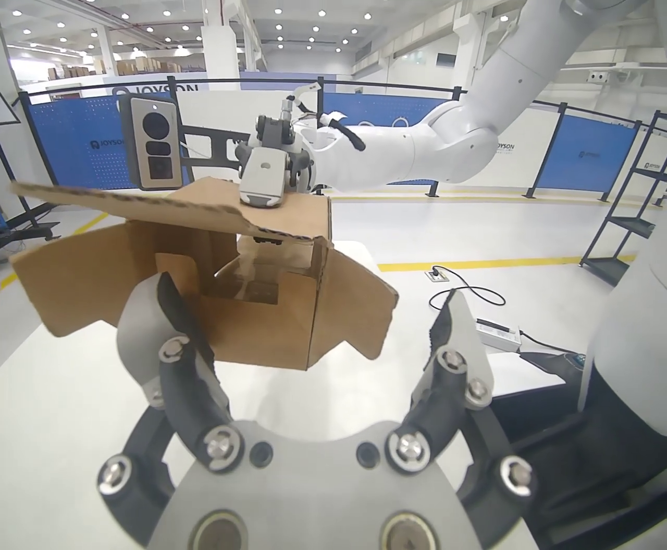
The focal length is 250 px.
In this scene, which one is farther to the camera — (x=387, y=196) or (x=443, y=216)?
(x=387, y=196)

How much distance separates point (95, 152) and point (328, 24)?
5.516 metres

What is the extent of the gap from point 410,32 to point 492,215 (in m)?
4.668

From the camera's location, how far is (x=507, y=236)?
2.243m

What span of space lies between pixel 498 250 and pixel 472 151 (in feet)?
6.807

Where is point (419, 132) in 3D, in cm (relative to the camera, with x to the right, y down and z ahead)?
(15.2, -22.2, 36.7)

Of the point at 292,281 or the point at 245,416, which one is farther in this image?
the point at 245,416

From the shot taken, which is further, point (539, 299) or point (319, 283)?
point (539, 299)

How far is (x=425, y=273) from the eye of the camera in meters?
1.704

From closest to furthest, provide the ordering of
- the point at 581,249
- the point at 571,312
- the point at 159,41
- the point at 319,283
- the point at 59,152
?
the point at 319,283 < the point at 571,312 < the point at 581,249 < the point at 59,152 < the point at 159,41

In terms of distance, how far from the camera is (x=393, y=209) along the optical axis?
2.811 meters

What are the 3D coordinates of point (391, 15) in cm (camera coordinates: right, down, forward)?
(144.9, -527.2, 460.9)

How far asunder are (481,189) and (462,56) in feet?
8.620

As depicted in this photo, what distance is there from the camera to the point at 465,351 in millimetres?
88

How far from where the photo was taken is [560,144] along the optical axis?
9.478 ft

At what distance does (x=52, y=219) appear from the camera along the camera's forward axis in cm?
232.4

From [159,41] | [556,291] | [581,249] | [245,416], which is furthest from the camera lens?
[159,41]

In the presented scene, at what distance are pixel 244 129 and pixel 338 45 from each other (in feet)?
16.049

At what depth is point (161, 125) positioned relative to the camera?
0.176 meters

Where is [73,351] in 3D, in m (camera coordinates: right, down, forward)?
(-0.342, 0.100, 0.326)

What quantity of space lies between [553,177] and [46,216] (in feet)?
19.948

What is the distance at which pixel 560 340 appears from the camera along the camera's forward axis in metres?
1.206

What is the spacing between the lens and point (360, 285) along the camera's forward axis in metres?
0.099
